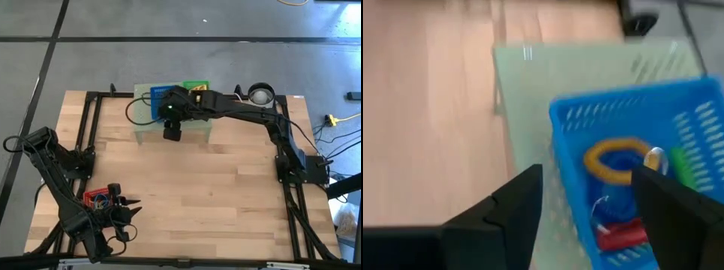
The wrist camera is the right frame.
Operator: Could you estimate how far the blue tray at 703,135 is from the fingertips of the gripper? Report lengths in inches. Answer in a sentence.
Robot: I'd put it at 6.1 in.
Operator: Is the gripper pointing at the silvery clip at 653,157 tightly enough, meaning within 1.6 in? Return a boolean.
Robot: false
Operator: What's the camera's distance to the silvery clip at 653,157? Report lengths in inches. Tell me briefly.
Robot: Close to 7.6 in.
